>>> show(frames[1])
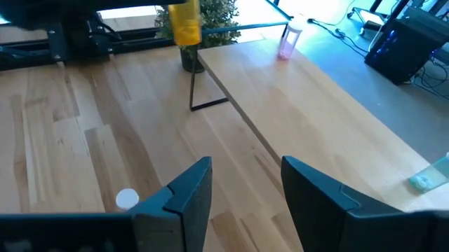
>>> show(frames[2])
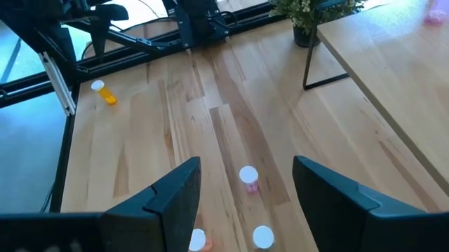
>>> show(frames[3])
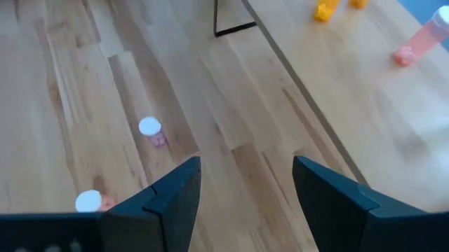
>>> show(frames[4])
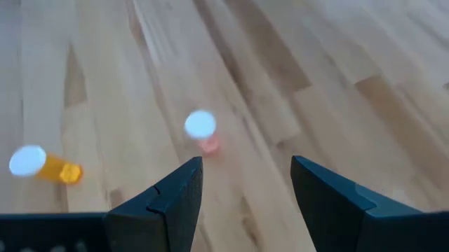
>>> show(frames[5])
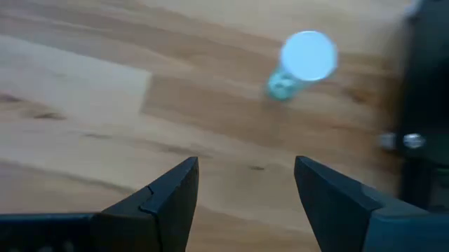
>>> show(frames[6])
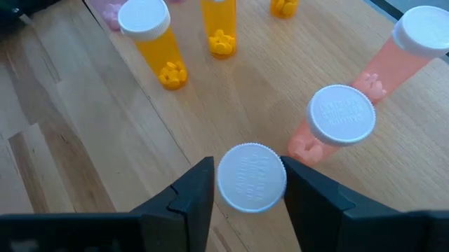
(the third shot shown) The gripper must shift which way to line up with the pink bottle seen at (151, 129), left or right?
left
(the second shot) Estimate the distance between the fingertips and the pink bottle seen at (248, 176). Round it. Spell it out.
twenty-three centimetres
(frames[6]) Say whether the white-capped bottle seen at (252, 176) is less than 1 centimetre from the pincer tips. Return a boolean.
false
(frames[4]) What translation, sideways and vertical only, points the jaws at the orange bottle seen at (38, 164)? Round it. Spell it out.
nineteen centimetres left, then five centimetres down
